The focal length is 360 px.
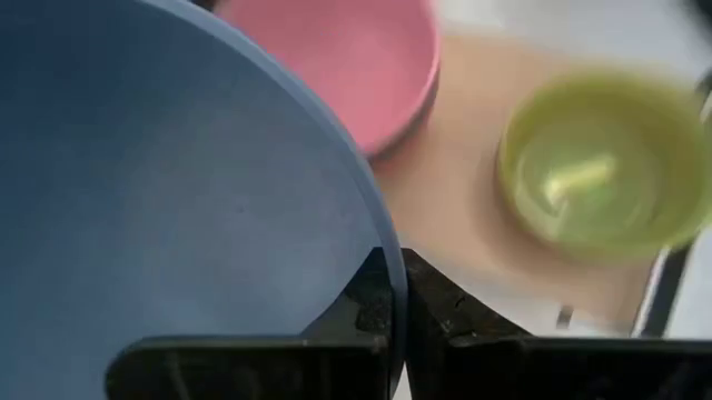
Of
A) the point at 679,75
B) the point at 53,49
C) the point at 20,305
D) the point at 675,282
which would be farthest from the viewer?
the point at 679,75

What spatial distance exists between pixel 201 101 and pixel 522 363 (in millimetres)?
100

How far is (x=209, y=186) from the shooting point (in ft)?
0.383

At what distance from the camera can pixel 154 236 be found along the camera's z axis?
12.7 centimetres

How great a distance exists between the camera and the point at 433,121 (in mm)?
306

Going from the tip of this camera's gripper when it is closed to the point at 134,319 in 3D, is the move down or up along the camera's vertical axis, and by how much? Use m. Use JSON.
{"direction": "down", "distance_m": 0.026}

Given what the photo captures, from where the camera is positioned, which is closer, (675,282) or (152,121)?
(152,121)

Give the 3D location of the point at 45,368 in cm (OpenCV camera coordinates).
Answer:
(-11.6, 6.1, 13.1)

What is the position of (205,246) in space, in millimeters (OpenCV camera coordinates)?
(-54, 16, 126)

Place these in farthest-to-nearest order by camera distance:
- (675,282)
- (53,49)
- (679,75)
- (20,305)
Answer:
(679,75) > (675,282) > (20,305) > (53,49)

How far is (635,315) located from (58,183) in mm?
326

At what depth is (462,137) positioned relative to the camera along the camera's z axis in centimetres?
29.7

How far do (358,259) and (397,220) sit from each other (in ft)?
0.603

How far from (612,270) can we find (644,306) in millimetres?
29

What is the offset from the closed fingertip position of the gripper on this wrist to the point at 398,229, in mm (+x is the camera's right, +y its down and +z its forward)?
(21, 4, 180)

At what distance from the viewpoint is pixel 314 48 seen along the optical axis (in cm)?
27.9

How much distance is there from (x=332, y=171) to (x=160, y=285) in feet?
0.268

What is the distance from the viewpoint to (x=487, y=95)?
30.3cm

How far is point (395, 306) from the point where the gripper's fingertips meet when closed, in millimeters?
27

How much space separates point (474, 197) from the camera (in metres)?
0.282

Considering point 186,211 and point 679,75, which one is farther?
point 679,75

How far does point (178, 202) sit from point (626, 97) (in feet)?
0.882

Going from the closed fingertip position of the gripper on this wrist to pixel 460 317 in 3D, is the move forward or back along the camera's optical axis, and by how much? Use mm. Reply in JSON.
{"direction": "back", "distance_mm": 45}

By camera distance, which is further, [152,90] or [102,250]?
[102,250]

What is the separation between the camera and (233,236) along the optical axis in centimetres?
12.3

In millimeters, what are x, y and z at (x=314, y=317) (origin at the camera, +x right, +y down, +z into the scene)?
(-15, 39, 121)

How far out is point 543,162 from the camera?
25.4 cm
